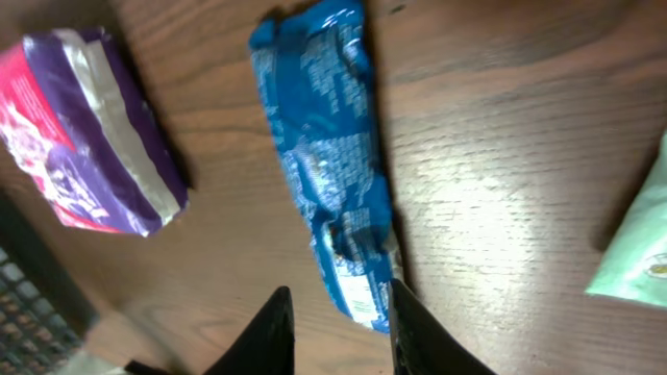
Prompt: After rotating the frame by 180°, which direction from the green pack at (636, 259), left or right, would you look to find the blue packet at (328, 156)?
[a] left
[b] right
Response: b

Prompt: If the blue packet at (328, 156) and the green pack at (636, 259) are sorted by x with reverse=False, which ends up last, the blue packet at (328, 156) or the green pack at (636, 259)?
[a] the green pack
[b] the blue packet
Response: a

